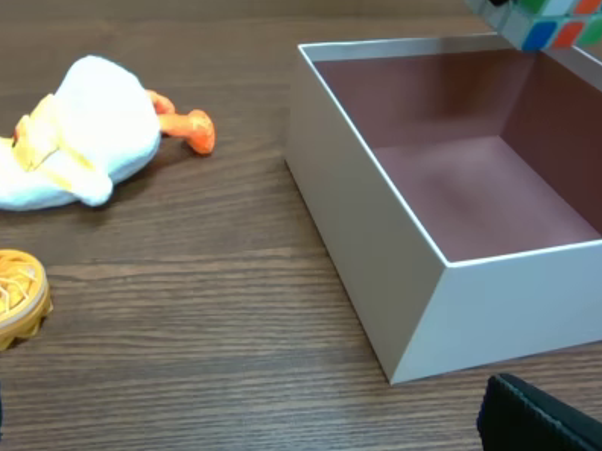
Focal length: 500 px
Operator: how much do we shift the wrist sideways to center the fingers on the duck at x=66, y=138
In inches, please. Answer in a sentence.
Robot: The left/right displacement of the duck at x=66, y=138 relative to the tool tip is 4.3 in left.
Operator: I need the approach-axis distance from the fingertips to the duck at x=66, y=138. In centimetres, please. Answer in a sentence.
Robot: The fingertips would draw even with the duck at x=66, y=138 after a forward move of 21.9 cm.
